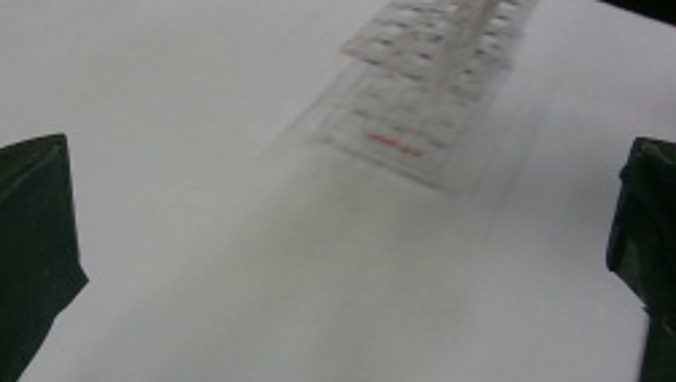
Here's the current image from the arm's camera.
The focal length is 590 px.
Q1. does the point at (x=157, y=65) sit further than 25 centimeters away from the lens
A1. Yes.

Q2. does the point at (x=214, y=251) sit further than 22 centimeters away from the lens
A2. Yes.

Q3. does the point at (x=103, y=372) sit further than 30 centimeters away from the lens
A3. No.

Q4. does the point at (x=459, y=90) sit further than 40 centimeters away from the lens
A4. No.

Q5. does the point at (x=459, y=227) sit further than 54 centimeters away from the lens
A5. No.

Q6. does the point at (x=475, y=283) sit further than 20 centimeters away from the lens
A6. Yes.

